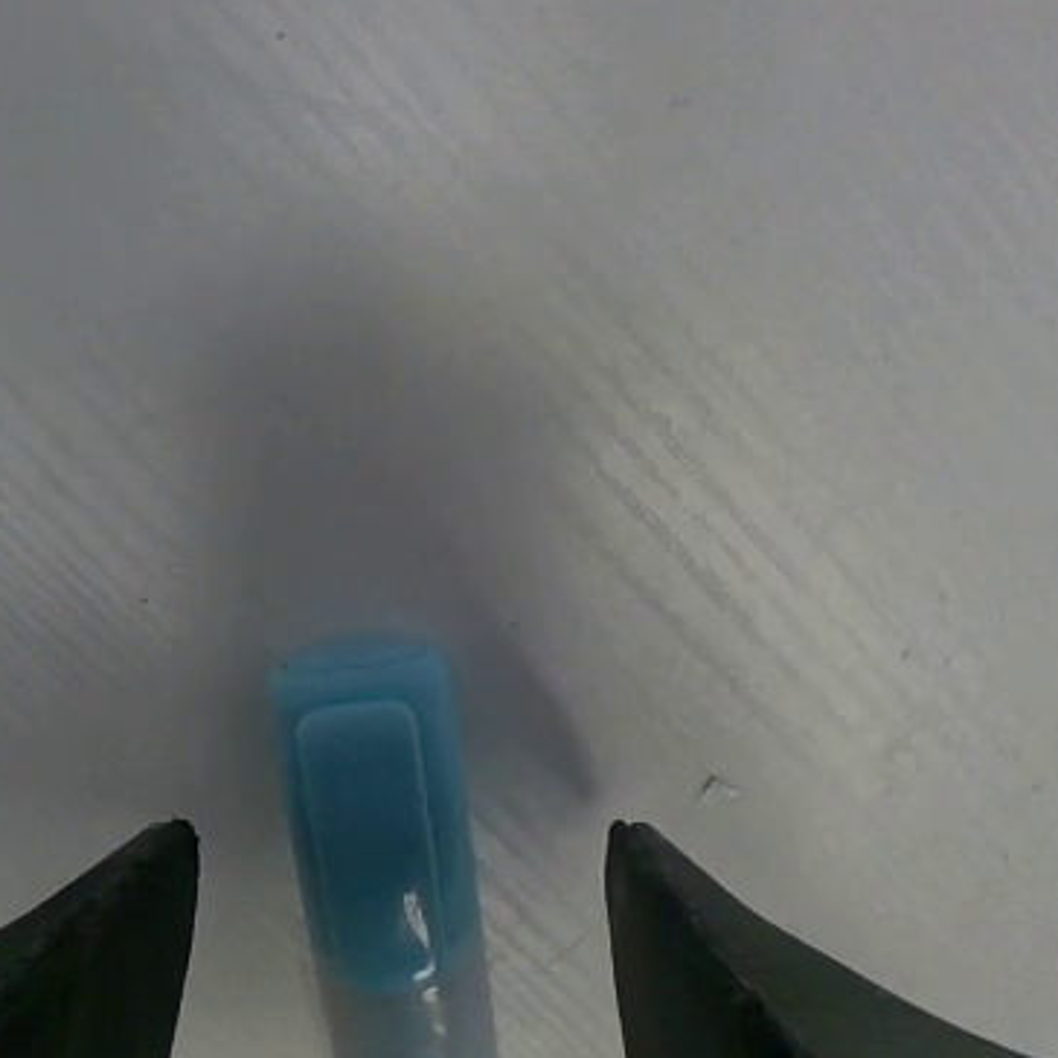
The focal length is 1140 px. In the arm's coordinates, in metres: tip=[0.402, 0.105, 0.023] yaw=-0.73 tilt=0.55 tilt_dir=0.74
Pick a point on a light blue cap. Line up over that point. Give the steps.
Light blue cap: pixel (364, 701)
Where the gripper would land: (406, 841)
Offset right in the image ≈ -0.005 m
Offset up in the image ≈ 0.021 m
Image right, in the arm's axes = (cos(yaw), sin(yaw)) = (cos(-0.73), sin(-0.73)) = (0.745, -0.667)
Image up, in the arm's axes = (-sin(yaw), cos(yaw)) = (0.667, 0.745)
Move = offset right * image right + offset up * image up = -0.005 * (0.745, -0.667) + 0.021 * (0.667, 0.745) = (0.010, 0.019) m
New position = tip + move = (0.402, 0.105) + (0.010, 0.019) = (0.412, 0.124) m
Distance to move = sqrt(0.010^2 + 0.019^2) = 0.021 m
Lined up already (within 0.02 m)? 0.021 >= 0.02, so no
